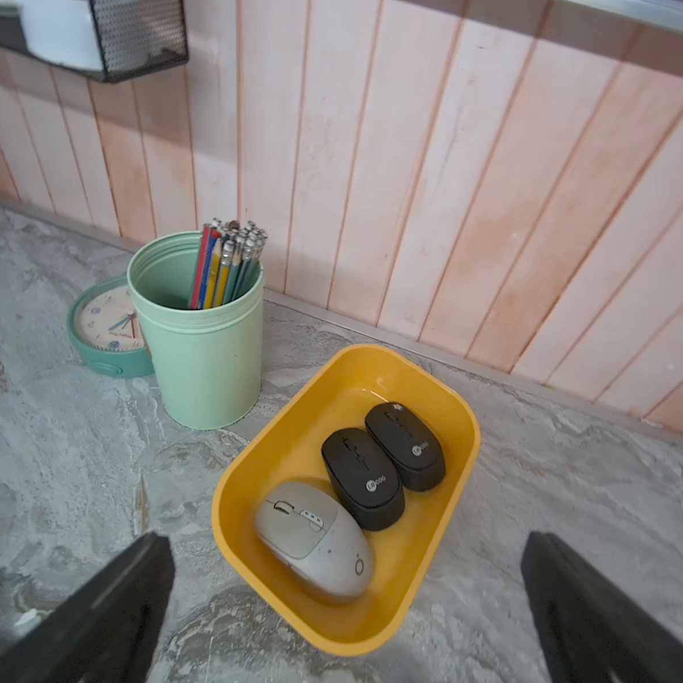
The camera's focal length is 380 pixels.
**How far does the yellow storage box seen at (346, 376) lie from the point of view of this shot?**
17 inches

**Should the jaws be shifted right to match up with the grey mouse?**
No

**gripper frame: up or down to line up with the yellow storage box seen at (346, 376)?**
Down

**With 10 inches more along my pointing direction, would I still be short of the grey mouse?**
No

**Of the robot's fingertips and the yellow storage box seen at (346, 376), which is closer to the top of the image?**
The yellow storage box seen at (346, 376)

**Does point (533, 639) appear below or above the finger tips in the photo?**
Below

